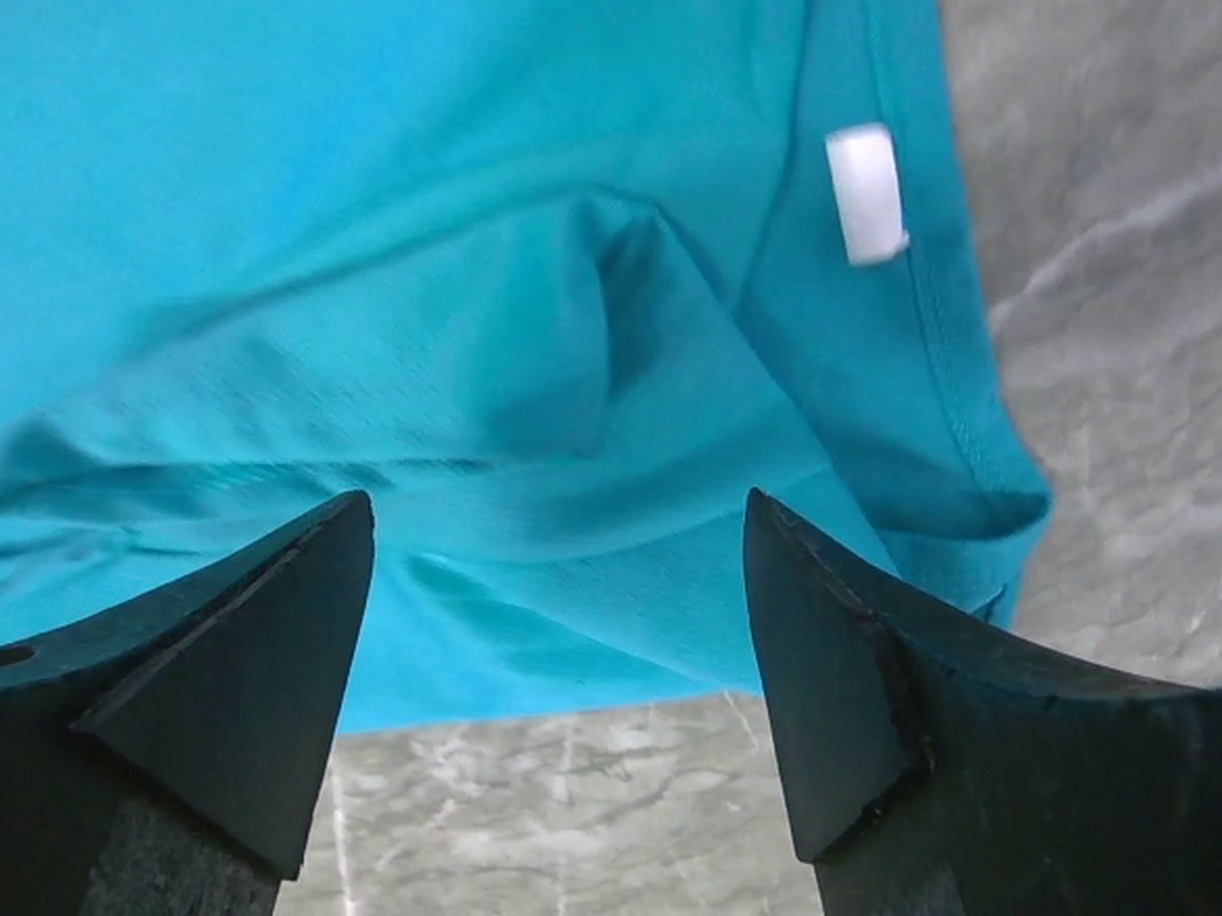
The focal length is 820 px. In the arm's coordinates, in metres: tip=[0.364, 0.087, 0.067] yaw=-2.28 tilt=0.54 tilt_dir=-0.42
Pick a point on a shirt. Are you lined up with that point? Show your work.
Shirt: pixel (421, 230)
Where the gripper would land: (585, 443)
Gap right in the image ≈ -0.040 m
Gap up in the image ≈ 0.043 m
Image right, in the arm's axes = (cos(yaw), sin(yaw)) = (cos(-2.28), sin(-2.28)) = (-0.651, -0.759)
Image up, in the arm's axes = (-sin(yaw), cos(yaw)) = (0.759, -0.651)
Move = gap right × image right + gap up × image up = -0.040 × (-0.651, -0.759) + 0.043 × (0.759, -0.651) = (0.059, 0.002) m
New position = tip + move = (0.364, 0.087) + (0.059, 0.002) = (0.423, 0.089) m
Length of the move = √(0.059² + 0.002²) = 0.059 m
Lined up (within 0.02 m)? 0.059 ≥ 0.02, so no
